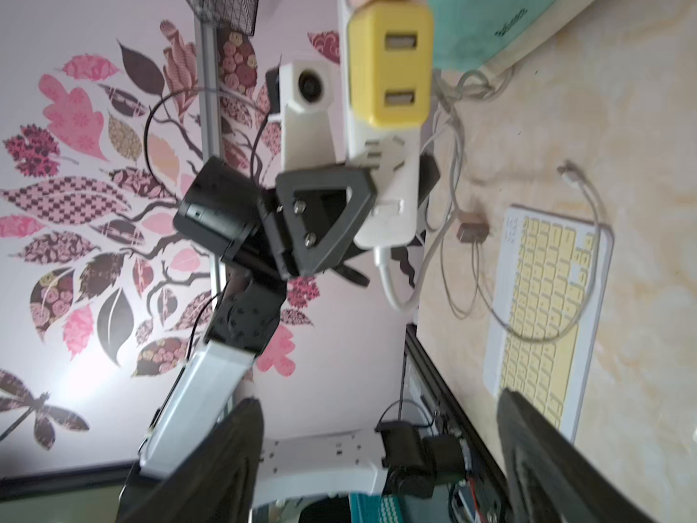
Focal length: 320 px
Please estimate the fingertips' distance from the yellow square USB charger @ (388, 66).
a) 20 centimeters b) 11 centimeters c) 64 centimeters d) 35 centimeters
-> b
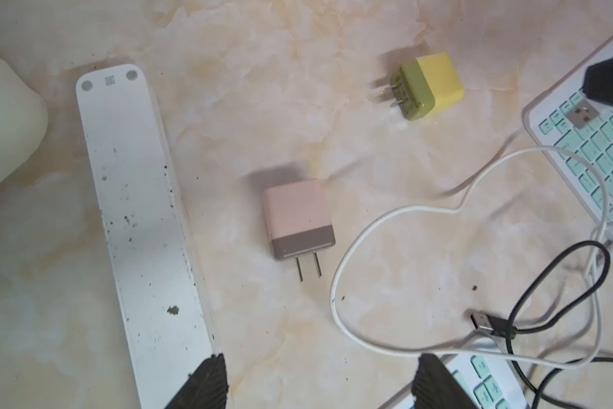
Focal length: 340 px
Please estimate the fingertips' distance from the power strip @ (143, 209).
a) 2 centimeters b) 3 centimeters c) 7 centimeters d) 15 centimeters
-> d
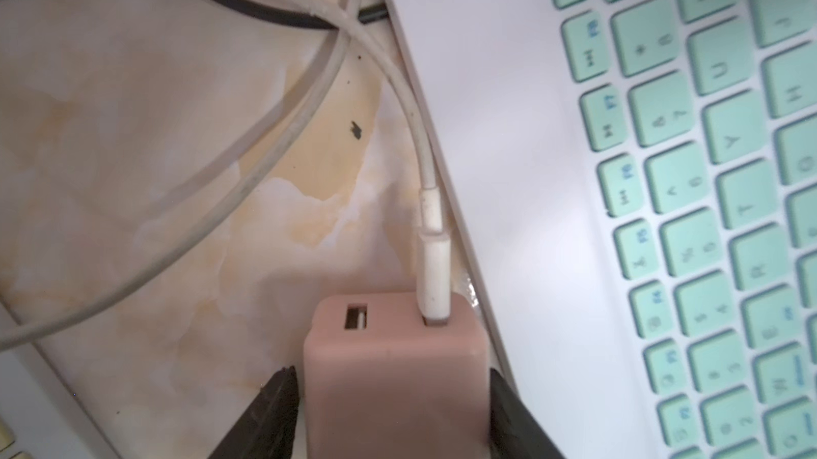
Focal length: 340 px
Please estimate the fingertips' distance from the pink charger cube @ (396, 408).
a) 5 centimeters b) 3 centimeters
-> b
